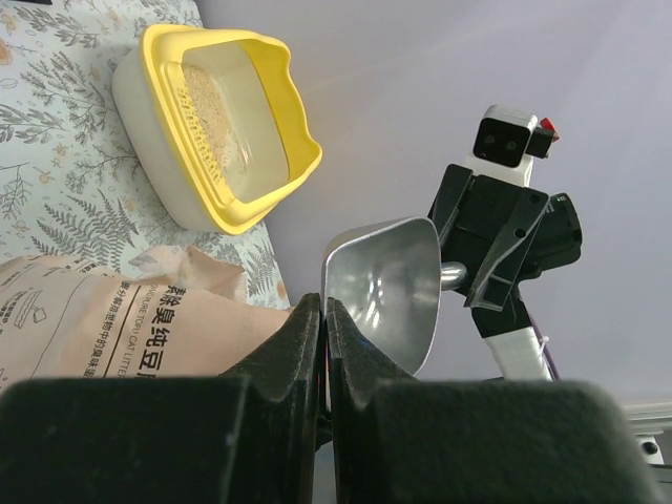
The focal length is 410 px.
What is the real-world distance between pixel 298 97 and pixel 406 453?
0.79m

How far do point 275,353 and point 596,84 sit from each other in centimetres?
82.6

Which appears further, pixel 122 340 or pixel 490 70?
pixel 490 70

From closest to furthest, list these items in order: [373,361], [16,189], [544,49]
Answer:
[373,361]
[16,189]
[544,49]

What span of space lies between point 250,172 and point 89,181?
39.6 cm

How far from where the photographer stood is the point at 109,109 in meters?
0.50

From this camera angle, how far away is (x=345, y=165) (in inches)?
33.36

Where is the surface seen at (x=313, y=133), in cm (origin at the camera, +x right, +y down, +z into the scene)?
(-2.9, -25.0, 84.3)

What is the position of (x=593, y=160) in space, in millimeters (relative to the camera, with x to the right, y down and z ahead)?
(476, -171, 729)

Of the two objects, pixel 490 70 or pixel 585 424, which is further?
pixel 490 70

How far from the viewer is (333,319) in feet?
0.38

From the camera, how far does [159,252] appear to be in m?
0.28

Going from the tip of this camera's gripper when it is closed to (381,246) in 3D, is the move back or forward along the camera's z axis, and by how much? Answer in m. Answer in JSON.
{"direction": "forward", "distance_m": 0.040}

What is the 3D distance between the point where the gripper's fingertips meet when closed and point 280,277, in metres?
0.74

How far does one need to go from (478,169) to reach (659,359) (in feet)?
2.35

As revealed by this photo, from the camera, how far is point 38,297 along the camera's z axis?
0.23 metres

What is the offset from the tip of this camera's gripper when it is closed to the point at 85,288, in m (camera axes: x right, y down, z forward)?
(-0.137, 0.000, 0.083)

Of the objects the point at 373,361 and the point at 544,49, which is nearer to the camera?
the point at 373,361

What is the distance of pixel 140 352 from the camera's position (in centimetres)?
22.2

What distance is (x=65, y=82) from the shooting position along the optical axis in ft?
1.46

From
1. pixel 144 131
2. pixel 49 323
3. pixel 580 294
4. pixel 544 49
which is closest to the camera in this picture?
pixel 49 323

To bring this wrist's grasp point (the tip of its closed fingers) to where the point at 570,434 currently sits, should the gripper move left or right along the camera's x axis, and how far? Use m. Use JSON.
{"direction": "right", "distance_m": 0.020}

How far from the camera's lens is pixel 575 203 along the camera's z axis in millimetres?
753

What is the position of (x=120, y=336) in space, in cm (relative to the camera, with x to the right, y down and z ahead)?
(-11.3, 4.4, 22.2)

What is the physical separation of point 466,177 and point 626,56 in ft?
1.86

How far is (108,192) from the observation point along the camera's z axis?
1.546ft

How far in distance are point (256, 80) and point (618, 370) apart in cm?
90.6
